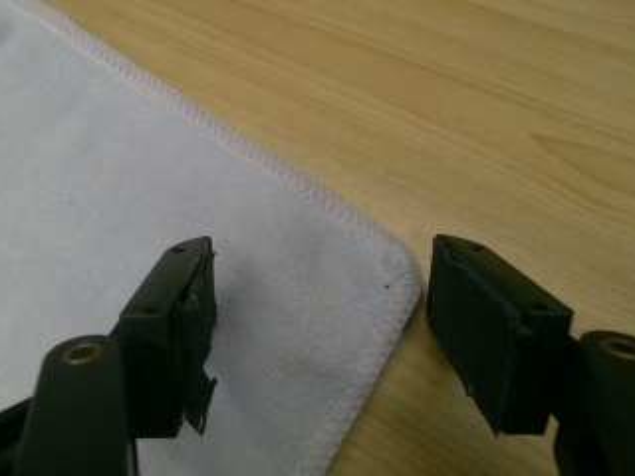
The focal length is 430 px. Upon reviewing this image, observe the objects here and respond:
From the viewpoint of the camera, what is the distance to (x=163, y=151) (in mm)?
132

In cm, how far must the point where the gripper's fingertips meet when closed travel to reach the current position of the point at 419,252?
2.9

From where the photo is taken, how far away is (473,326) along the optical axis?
79 millimetres

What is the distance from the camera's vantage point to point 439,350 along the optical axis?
0.385 ft

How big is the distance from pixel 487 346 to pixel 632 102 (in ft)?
0.382

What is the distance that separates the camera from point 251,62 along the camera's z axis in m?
0.144

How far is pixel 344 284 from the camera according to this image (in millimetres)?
99

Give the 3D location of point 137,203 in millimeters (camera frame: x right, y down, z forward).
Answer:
(-53, -10, 124)

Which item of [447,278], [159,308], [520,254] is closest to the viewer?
[159,308]

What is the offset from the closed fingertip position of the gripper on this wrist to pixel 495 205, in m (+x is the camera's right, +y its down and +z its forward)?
(0.050, -0.016, 0.015)

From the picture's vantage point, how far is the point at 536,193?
0.130 metres

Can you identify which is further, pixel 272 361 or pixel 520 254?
pixel 520 254

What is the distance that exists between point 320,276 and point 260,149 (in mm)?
51

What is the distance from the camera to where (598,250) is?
12.4 cm

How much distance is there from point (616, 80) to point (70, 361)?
0.569 feet

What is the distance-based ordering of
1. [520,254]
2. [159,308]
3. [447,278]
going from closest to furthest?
1. [159,308]
2. [447,278]
3. [520,254]

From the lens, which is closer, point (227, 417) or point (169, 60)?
point (227, 417)

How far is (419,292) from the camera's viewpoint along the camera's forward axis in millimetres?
114

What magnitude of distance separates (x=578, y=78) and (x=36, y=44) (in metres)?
0.186

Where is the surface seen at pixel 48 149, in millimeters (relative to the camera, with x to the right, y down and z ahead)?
(-86, -28, 132)

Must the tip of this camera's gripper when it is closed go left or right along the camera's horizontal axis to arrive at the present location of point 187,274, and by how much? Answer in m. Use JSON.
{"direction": "left", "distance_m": 0.024}

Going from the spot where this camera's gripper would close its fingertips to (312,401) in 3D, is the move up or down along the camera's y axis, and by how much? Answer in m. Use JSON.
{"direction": "down", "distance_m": 0.028}

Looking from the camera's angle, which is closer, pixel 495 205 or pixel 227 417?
pixel 227 417

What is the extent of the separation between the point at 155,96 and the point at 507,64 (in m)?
0.117

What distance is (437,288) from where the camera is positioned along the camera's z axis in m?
0.092

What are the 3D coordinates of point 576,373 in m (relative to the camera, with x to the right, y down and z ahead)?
(0.038, 0.020, 0.066)

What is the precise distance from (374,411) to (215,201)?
0.230 feet
